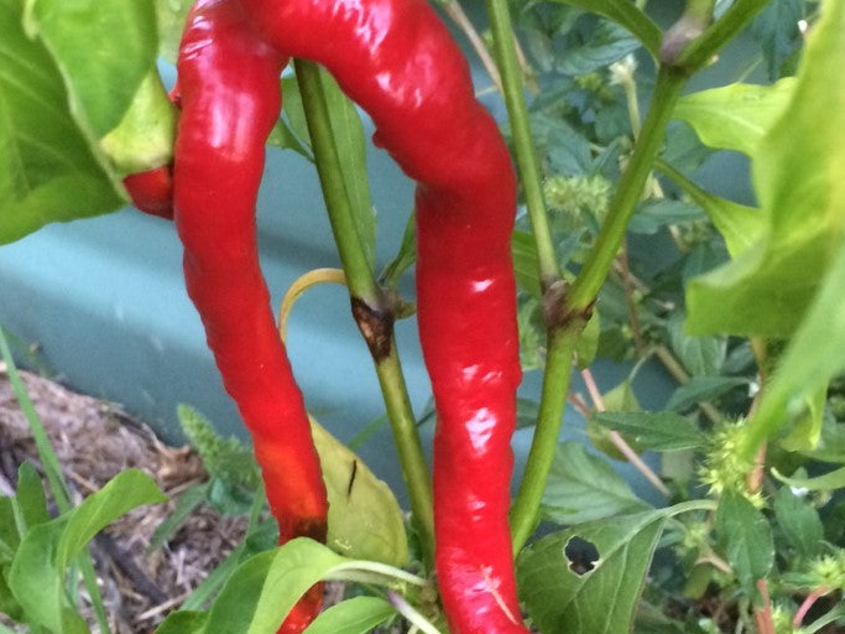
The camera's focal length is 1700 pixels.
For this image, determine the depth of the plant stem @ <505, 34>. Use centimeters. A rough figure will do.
It's 28 centimeters away.
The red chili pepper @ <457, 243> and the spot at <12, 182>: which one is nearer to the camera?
Going with the spot at <12, 182>.
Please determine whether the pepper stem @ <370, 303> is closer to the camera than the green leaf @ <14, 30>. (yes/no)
no
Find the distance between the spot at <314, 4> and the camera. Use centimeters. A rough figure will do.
Roughly 23 centimeters.
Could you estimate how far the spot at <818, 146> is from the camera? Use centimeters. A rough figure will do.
I'd say 19 centimeters.
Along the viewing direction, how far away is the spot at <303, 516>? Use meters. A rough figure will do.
Estimated at 0.30 meters.
